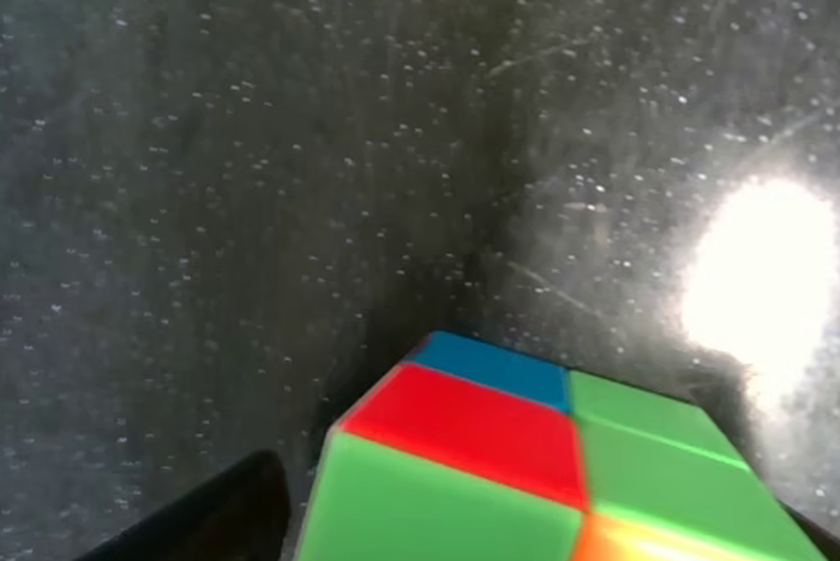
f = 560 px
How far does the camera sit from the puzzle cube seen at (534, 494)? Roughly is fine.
Looks like 2 in.
